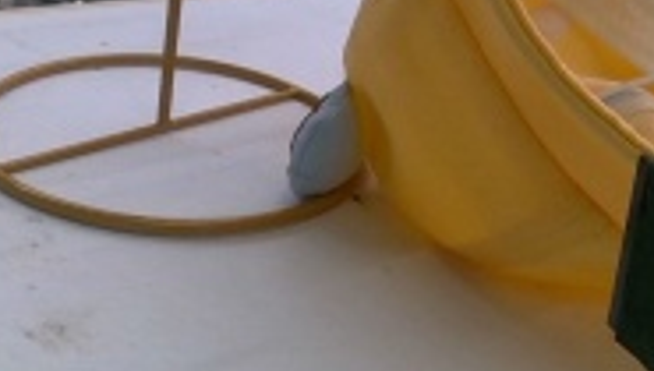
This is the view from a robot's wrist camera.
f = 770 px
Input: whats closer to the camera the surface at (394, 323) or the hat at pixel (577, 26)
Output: the surface at (394, 323)
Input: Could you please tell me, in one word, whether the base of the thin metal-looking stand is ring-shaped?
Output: Yes
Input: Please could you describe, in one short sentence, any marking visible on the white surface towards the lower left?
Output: There are faint brownish smudges on the white surface.
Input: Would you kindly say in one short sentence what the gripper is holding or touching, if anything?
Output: The dark piece at the right edge overlaps the yellow item in view, but it isn't clear that it is gripping or touching it.
